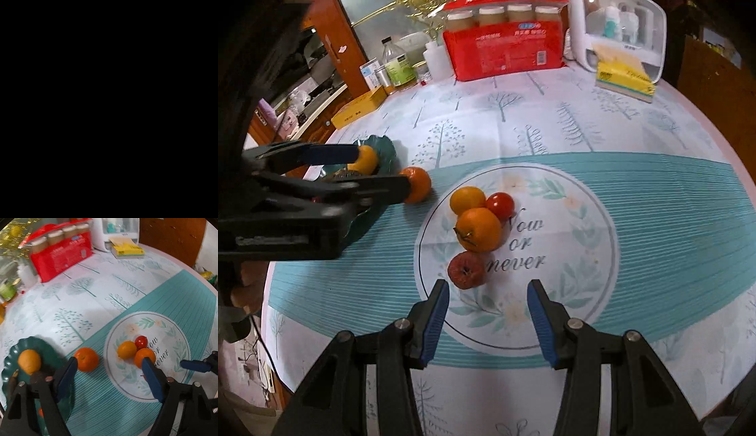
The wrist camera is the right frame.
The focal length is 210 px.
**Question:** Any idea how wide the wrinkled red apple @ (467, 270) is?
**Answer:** 3.2 cm, roughly.

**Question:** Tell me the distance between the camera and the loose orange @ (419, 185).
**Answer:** 21.3 cm, roughly.

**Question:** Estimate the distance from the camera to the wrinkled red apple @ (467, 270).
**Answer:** 16.1 cm or so.

